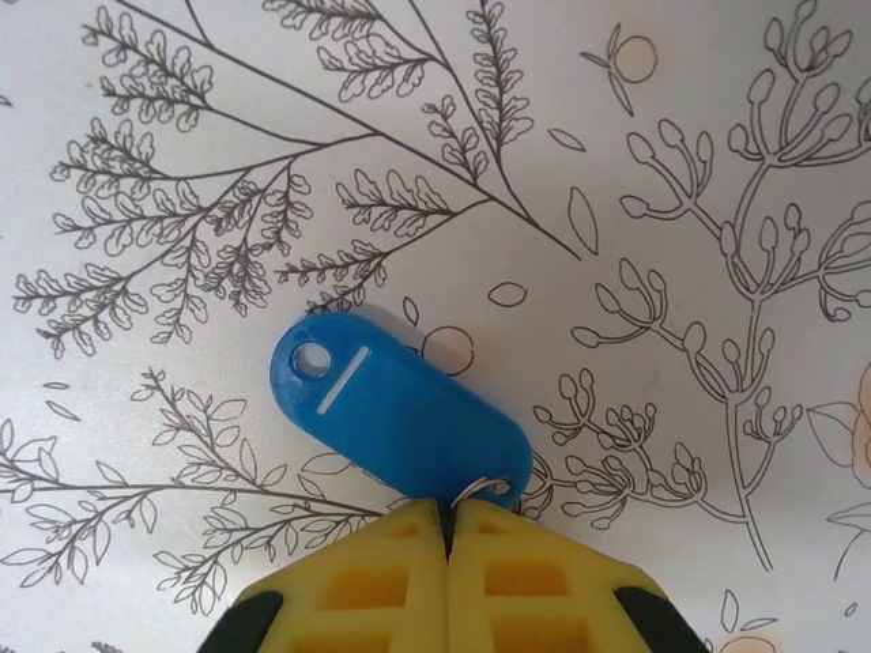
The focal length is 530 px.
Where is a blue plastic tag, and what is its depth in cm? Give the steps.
Pixel: (376, 402)
Edges: (281, 338), (519, 497)
Size in the image = √((519 − 281)² + (497 − 338)²) = 286 px
True size ≈ 5.0 cm
Depth = focal length × true size ÷ size in the image = 530 × 5.0 ÷ 286 = 9.3 cm
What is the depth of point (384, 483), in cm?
9.5
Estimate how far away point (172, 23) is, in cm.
7.6
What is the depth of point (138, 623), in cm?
9.8
